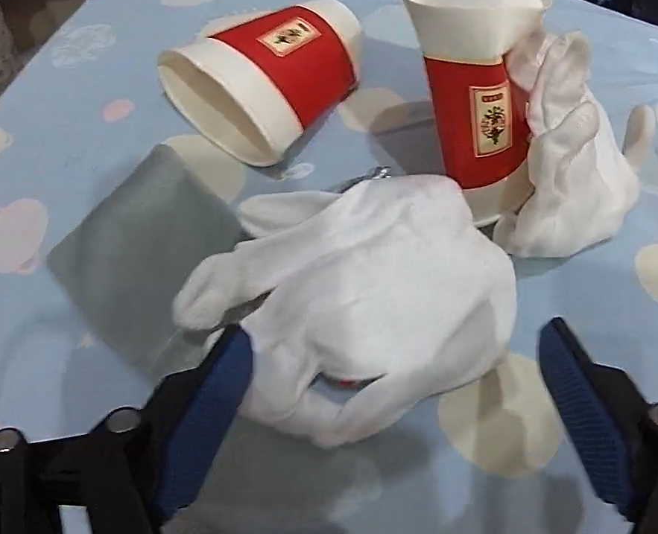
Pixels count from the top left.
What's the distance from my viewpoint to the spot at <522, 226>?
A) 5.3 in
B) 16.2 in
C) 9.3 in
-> A
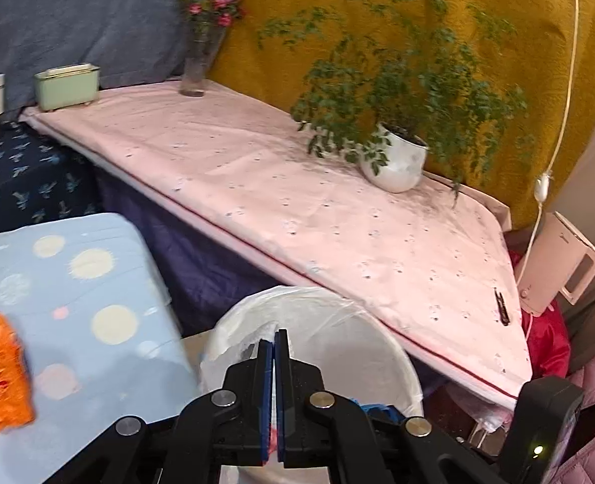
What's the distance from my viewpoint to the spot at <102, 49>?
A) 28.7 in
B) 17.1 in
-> A
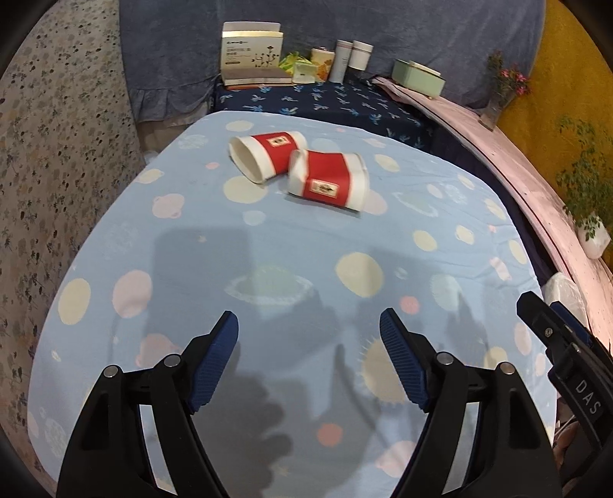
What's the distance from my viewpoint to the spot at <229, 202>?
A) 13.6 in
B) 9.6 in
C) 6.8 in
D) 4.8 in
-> B
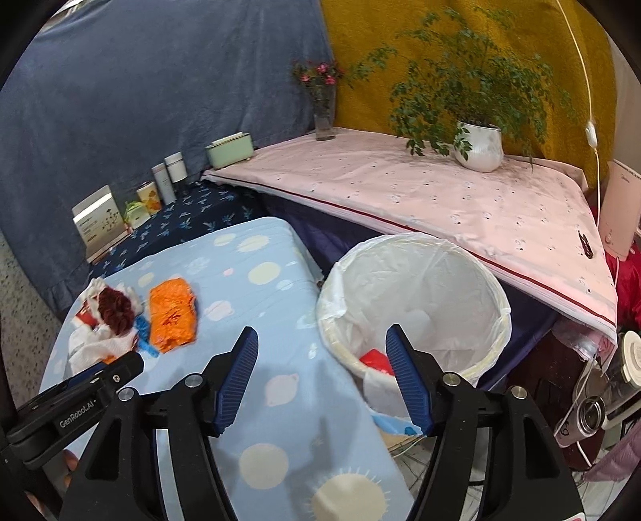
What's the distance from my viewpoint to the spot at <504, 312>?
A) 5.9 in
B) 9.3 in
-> B
